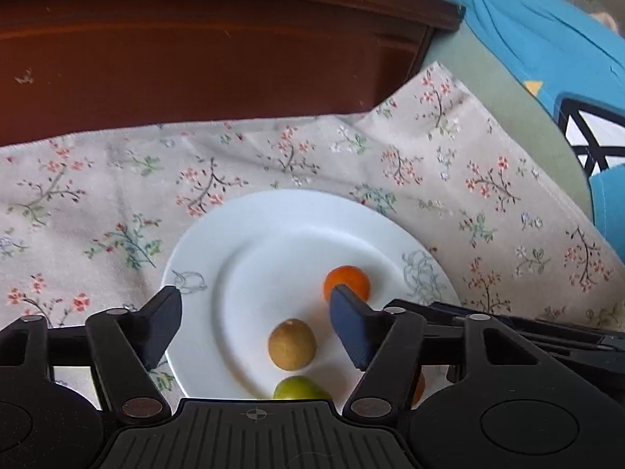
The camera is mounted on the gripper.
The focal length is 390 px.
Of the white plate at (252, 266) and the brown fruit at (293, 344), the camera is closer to the brown fruit.
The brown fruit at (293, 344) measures 26 millimeters across.
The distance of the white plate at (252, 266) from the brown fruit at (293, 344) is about 71 millimeters.
